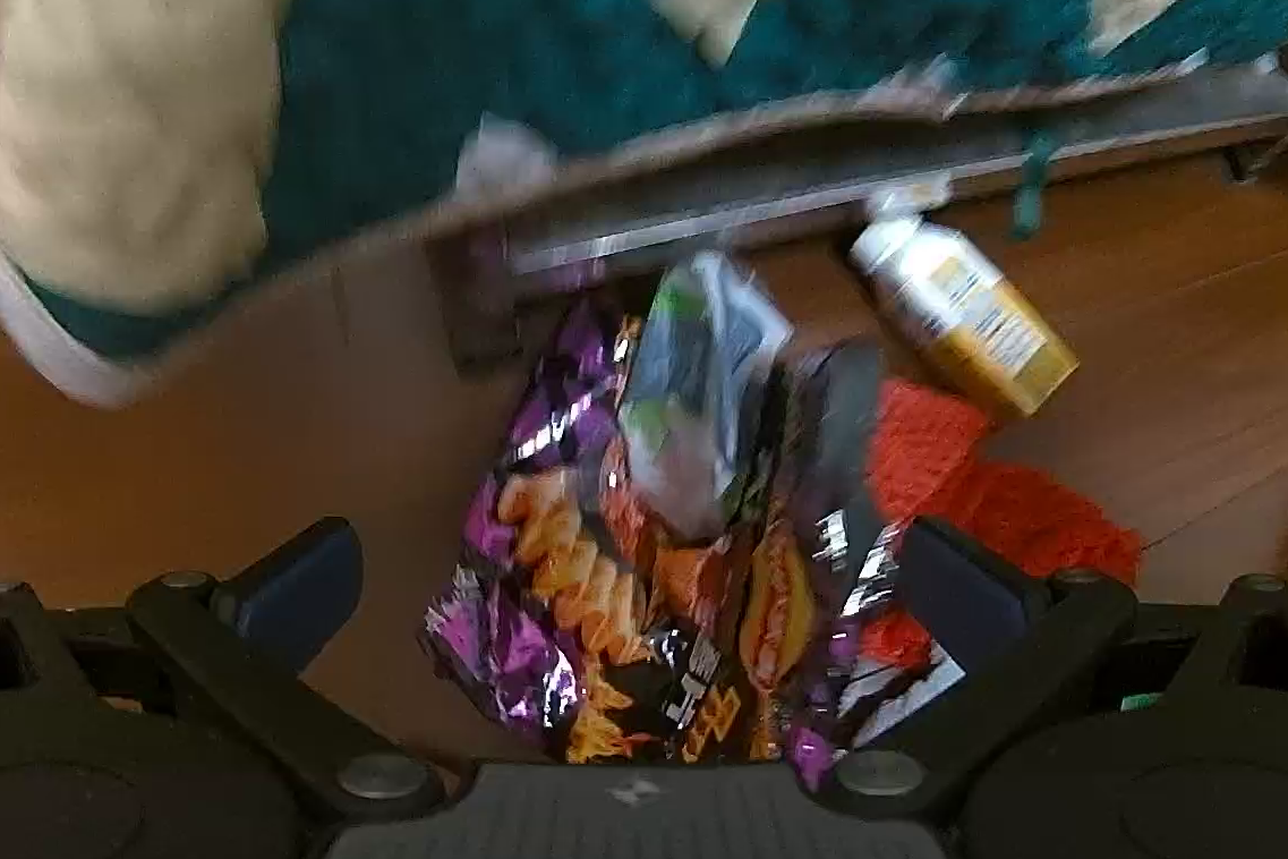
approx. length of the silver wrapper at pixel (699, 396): 106 mm.
